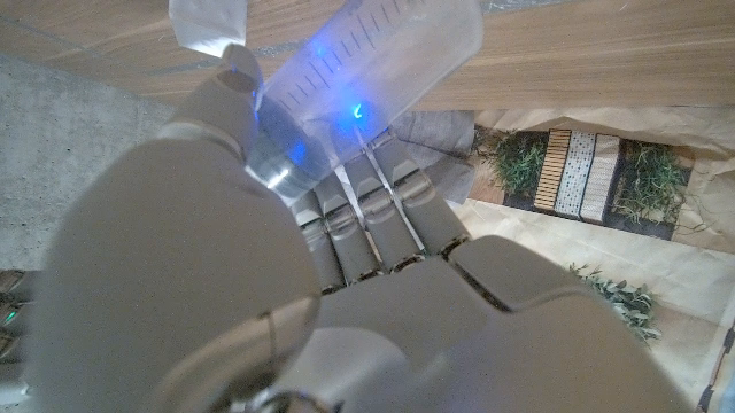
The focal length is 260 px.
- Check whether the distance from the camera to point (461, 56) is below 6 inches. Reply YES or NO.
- YES
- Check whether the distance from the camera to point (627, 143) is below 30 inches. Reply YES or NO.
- YES
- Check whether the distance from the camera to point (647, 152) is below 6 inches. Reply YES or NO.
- NO
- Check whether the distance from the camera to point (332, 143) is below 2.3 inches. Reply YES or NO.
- NO
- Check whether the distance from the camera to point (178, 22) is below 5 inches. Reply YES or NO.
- NO
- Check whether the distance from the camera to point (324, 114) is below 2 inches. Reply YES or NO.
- NO
